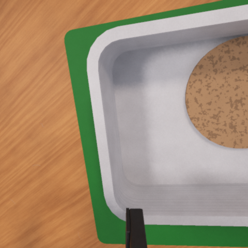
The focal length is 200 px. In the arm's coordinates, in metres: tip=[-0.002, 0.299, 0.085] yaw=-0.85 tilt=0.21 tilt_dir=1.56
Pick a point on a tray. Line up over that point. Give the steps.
Tray: at (162, 131)
Spot straight below the gripper: (97, 163)
Error right in the picture ≈ 0.061 m
Error up in the picture ≈ 0.035 m
Picture right, in the arm's axes = (cos(yaw), sin(yaw)) = (cos(-0.85), sin(-0.85)) = (0.660, -0.751)
Picture up, in the arm's axes = (-sin(yaw), cos(yaw)) = (0.751, 0.660)
Move = error right · picture right + error up · picture up = 0.061 · (0.660, -0.751) + 0.035 · (0.751, 0.660) = (0.067, -0.023) m
Goal = tip + move = (-0.002, 0.299) + (0.067, -0.023) = (0.065, 0.276) m
Length of the move = √(0.067² + (-0.023)²) = 0.071 m
Lined up before the move (within 0.02 m)? 0.071 ≥ 0.02, so no
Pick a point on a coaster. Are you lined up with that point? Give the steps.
Coaster: at (240, 92)
Spot straight below the gripper: (97, 163)
Error right in the picture ≈ 0.118 m
Error up in the picture ≈ 0.071 m
Picture right, in the arm's axes = (cos(yaw), sin(yaw)) = (cos(-0.85), sin(-0.85)) = (0.660, -0.751)
Picture up, in the arm's axes = (-sin(yaw), cos(yaw)) = (0.751, 0.660)
Move = error right · picture right + error up · picture up = 0.118 · (0.660, -0.751) + 0.071 · (0.751, 0.660) = (0.131, -0.042) m
Goal = tip + move = (-0.002, 0.299) + (0.131, -0.042) = (0.129, 0.257) m
Length of the move = √(0.131² + (-0.042)²) = 0.138 m
Lined up (within 0.02 m)? 0.138 ≥ 0.02, so no
